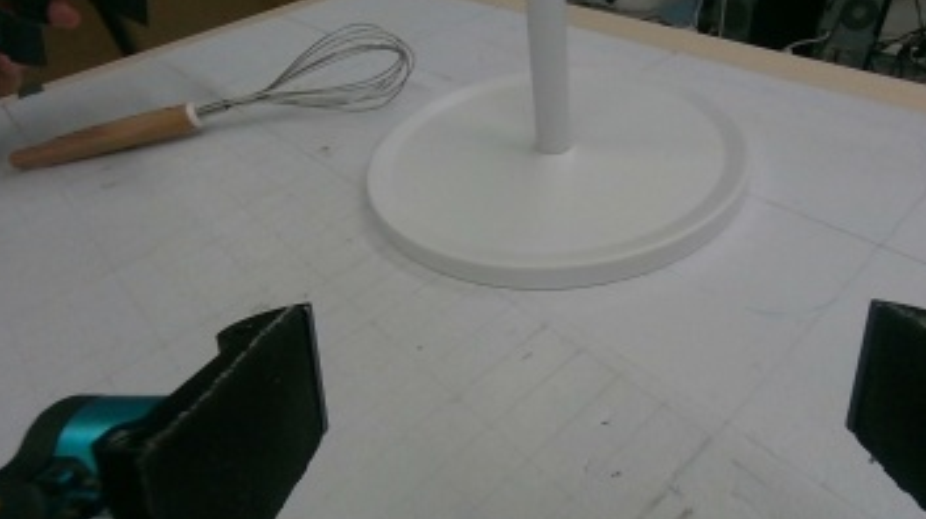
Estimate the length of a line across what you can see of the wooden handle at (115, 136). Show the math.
True span ≈ 12.3 cm
Endpoints: (12, 162), (196, 116)
Span in the image = √((196 - 12)² + (162 - 116)²) = 190 px
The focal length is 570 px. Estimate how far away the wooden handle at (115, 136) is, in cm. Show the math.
Depth = focal length × true span / span in the image = 570 × 12.3 / 190 = 36.9 cm
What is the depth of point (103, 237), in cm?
31.4
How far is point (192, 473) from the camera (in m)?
0.061
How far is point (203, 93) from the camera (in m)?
0.451
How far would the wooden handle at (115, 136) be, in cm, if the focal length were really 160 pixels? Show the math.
Depth = focal length × true span / span in the image = 160 × 12.3 / 190 = 10.4 cm
